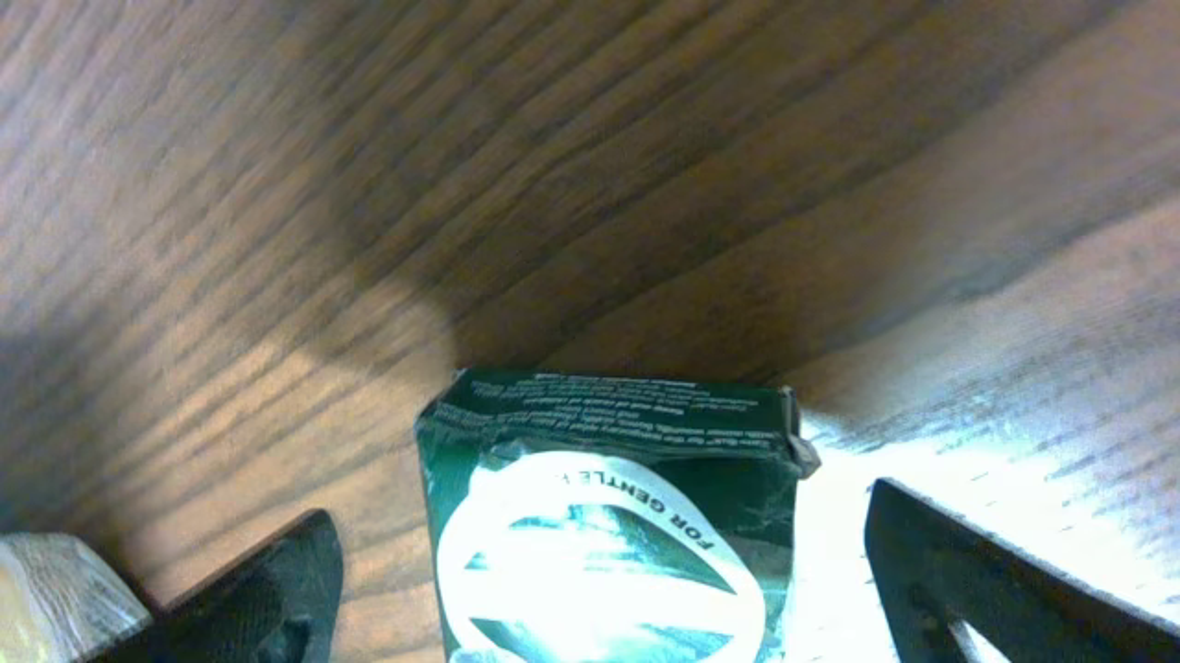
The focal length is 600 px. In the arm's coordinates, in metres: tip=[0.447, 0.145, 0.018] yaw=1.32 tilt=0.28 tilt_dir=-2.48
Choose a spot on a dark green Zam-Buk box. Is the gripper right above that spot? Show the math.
Dark green Zam-Buk box: pixel (613, 481)
Spot straight below the gripper: (583, 548)
Offset right in the image ≈ 0.006 m
Offset up in the image ≈ 0.017 m
Image right, in the arm's axes = (cos(yaw), sin(yaw)) = (cos(1.32), sin(1.32)) = (0.248, 0.969)
Image up, in the arm's axes = (-sin(yaw), cos(yaw)) = (-0.969, 0.248)
Move = offset right × image right + offset up × image up = 0.006 × (0.248, 0.969) + 0.017 × (-0.969, 0.248) = (-0.015, 0.010) m
Target = tip + move = (0.447, 0.145) + (-0.015, 0.010) = (0.432, 0.155) m
Length of the move = √((-0.015)² + 0.010²) = 0.018 m
Lined up (within 0.02 m)? 0.018 < 0.02, so yes
